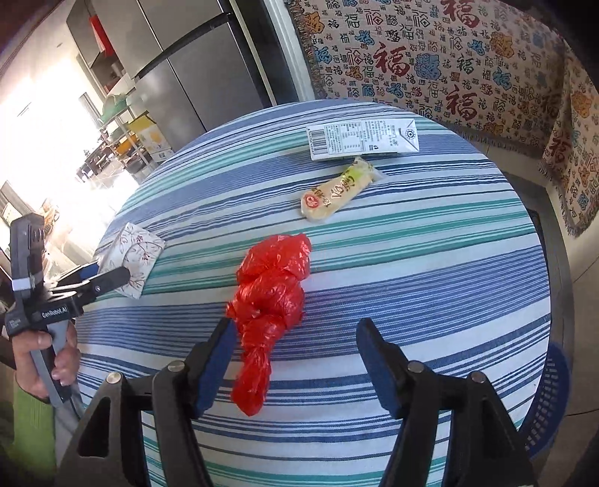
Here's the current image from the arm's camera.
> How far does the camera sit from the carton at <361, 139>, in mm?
192mm
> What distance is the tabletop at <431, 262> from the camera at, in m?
0.164m
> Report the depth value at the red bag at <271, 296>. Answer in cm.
13.7cm
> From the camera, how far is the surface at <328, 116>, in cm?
32.6cm
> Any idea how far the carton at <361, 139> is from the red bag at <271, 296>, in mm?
165mm
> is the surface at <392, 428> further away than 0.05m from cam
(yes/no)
yes
